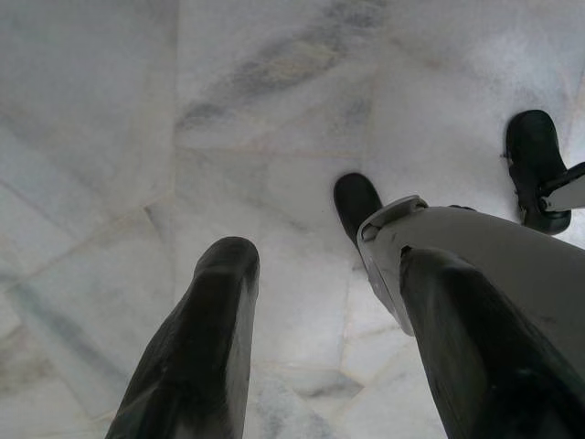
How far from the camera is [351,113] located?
60.5 cm

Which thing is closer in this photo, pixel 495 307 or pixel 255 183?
pixel 495 307

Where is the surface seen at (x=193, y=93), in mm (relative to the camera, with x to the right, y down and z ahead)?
(-172, -206, 620)

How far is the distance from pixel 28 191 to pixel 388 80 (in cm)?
66.0

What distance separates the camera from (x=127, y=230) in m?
0.67

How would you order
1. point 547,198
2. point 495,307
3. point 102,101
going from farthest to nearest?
point 102,101, point 547,198, point 495,307

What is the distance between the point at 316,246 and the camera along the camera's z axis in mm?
649

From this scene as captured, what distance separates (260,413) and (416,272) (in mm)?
728

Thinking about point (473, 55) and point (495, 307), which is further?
point (473, 55)

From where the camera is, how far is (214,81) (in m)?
0.61

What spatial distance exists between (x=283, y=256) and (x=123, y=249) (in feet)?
0.96

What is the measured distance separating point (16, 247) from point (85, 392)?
31.7 cm

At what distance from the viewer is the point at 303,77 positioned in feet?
1.97

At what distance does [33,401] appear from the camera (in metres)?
0.77

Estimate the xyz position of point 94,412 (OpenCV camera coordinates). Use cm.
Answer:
(-41.2, 39.3, 75.9)

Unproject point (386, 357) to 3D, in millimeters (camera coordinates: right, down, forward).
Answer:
(160, 250, 677)

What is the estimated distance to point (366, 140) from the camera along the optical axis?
61.0cm

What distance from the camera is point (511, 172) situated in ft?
1.97

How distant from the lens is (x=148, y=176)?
0.65 m

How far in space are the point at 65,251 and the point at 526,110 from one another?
0.83 meters

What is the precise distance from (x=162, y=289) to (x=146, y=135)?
0.905ft

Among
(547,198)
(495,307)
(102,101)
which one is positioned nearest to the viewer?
(495,307)

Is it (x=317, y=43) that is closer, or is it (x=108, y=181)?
(x=317, y=43)
